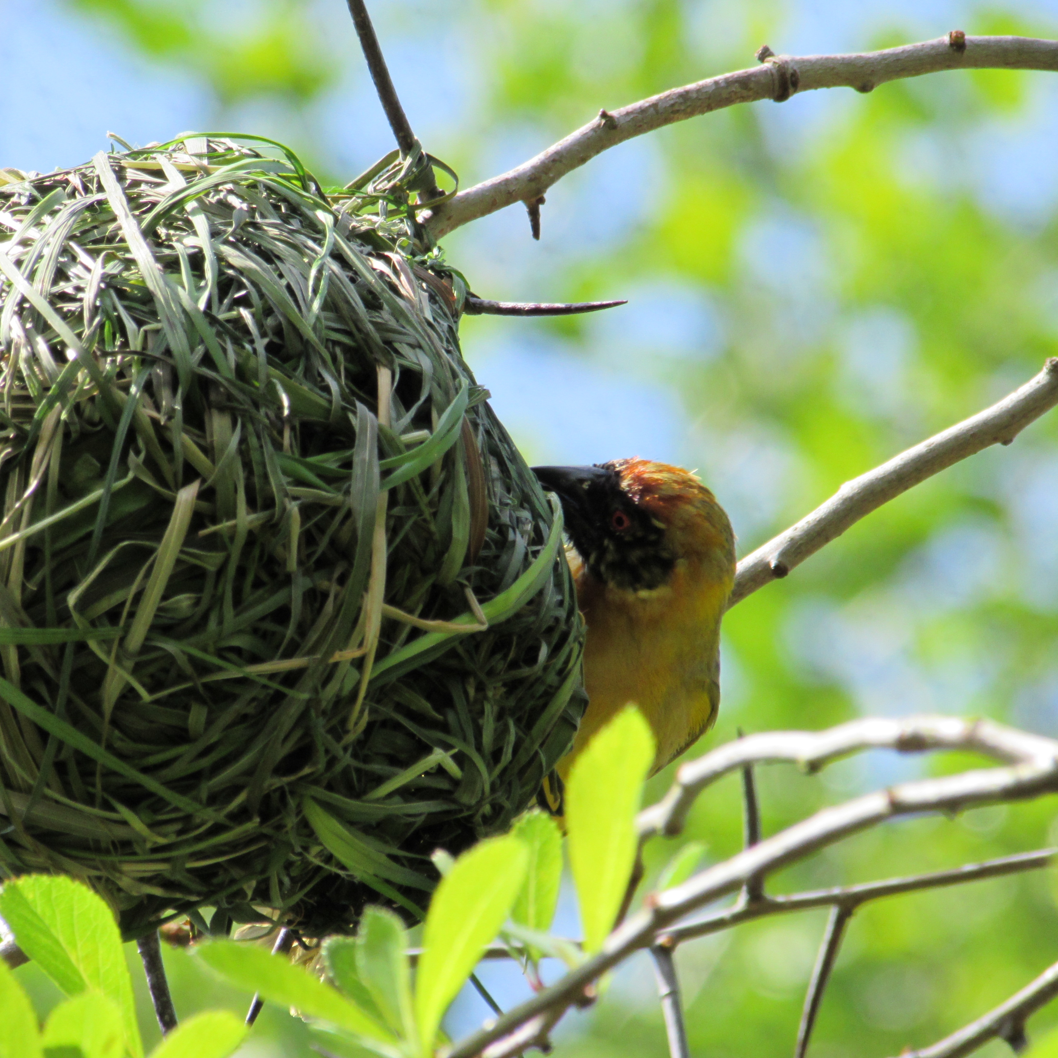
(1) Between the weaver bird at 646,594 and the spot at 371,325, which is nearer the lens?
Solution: the spot at 371,325
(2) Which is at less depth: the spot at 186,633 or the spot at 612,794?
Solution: the spot at 612,794
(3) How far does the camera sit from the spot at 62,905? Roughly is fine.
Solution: approx. 0.20 metres
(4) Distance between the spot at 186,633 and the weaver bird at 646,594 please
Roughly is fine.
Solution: approx. 0.12 metres
